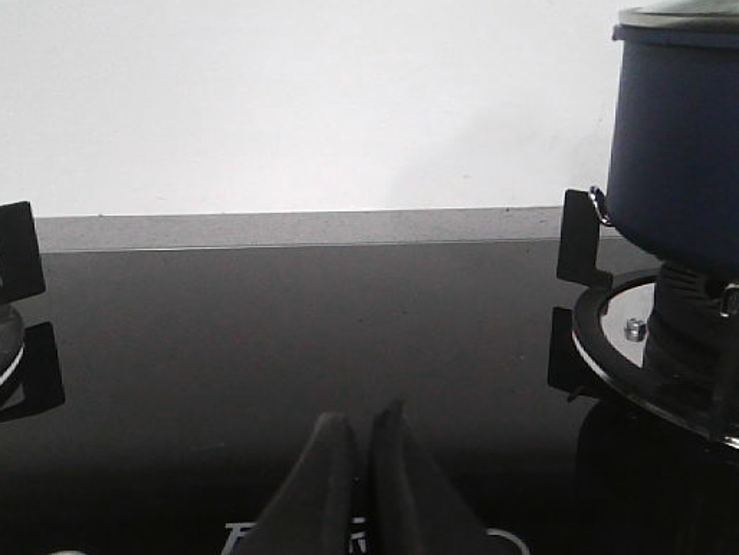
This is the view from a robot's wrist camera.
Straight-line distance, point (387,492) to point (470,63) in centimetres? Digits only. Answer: 47.4
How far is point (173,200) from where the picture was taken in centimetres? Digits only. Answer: 54.9
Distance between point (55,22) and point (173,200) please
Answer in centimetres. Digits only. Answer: 14.6
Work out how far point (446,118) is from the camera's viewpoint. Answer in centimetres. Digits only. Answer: 53.6
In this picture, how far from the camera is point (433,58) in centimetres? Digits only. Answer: 51.8
